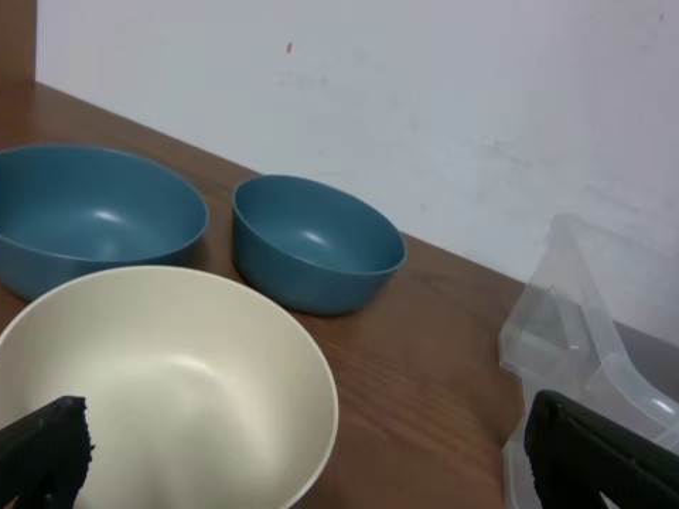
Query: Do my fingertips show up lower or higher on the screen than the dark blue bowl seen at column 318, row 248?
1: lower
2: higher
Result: 1
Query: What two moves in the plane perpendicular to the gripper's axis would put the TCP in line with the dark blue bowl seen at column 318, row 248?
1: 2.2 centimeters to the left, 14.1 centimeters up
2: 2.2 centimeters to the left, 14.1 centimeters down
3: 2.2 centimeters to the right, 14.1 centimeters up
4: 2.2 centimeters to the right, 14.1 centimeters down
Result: 4
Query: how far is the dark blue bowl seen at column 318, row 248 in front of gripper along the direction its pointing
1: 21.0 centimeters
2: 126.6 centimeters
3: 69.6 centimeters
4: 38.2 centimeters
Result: 4
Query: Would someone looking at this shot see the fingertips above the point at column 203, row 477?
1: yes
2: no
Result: 1
